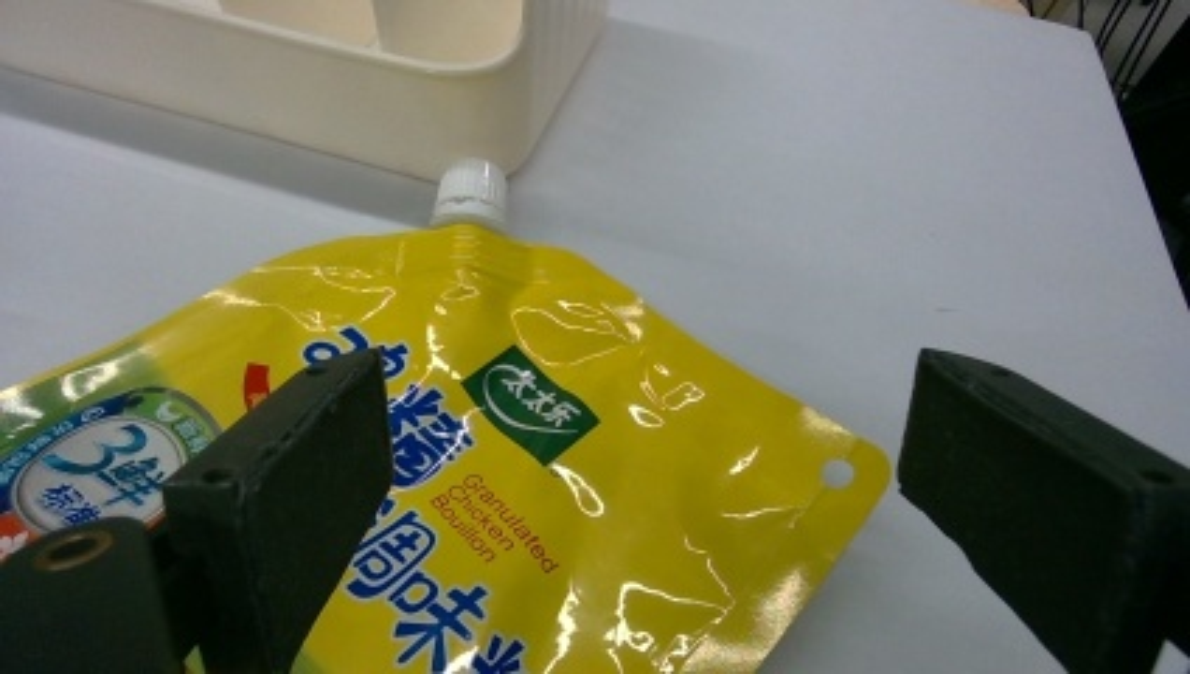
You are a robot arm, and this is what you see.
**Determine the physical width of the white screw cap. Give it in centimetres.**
It measures about 1.9 centimetres.

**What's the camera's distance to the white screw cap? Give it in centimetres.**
17.0 centimetres.

